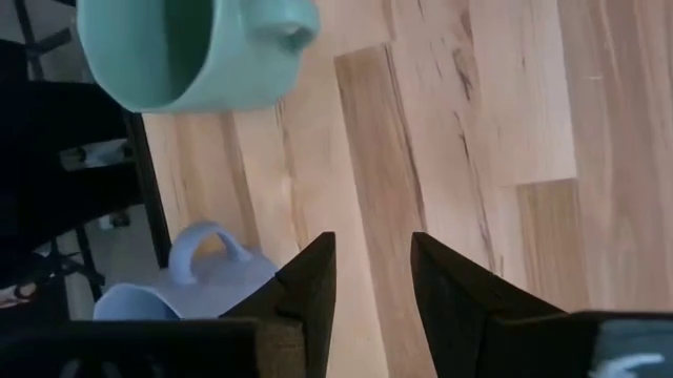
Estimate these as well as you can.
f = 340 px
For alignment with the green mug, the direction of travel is left.
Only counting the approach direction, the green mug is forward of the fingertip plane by 14.9 centimeters.
